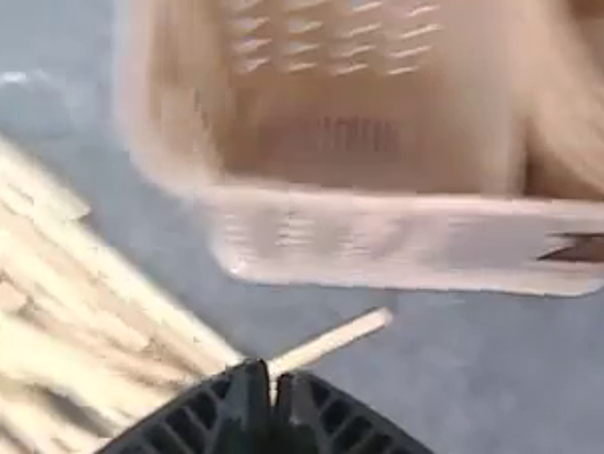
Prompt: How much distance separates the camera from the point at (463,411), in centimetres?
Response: 31.4 centimetres, roughly.

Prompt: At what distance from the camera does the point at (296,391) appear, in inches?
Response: It's roughly 5.0 inches from the lens.

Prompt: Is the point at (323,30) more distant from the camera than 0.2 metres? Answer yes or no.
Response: yes

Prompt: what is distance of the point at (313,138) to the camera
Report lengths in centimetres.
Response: 32.7 centimetres, roughly.

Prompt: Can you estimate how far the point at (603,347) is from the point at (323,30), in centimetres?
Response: About 15.4 centimetres, straight-line.

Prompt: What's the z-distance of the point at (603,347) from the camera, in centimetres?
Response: 31.9 centimetres.

